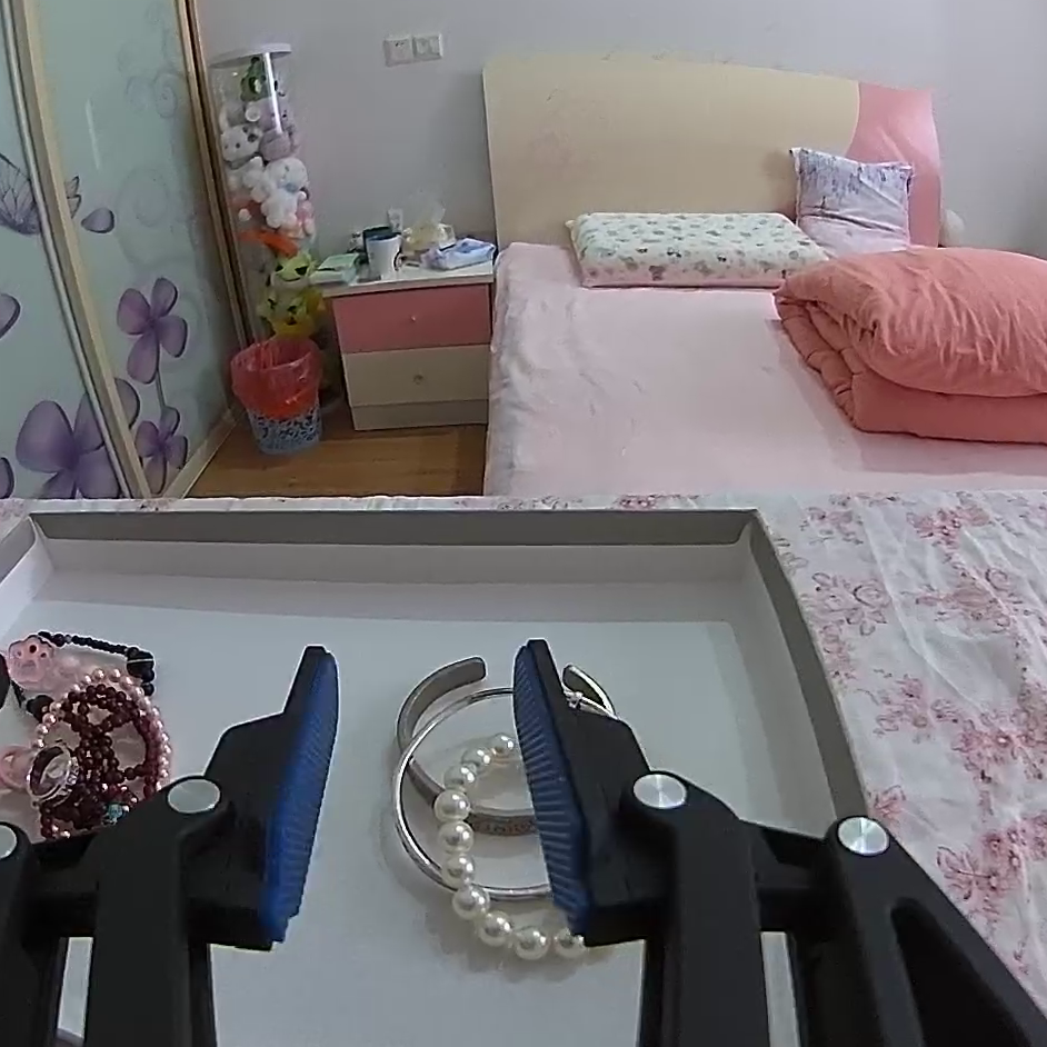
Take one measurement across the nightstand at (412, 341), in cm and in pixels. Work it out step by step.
Physical size ≈ 44.8 cm
Edge pixels: (406, 271), (421, 425)
Apparent size = √((421 − 406)² + (425 − 271)²) = 155 px
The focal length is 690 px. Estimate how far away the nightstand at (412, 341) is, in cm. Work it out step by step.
Distance = focal length × physical size / apparent size = 690 × 44.8 / 155 = 199.4 cm
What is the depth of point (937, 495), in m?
0.283
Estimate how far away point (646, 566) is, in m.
0.252
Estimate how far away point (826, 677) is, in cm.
16.7
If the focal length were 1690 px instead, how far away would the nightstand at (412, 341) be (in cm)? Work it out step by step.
Distance = focal length × physical size / apparent size = 1690 × 44.8 / 155 = 488.5 cm
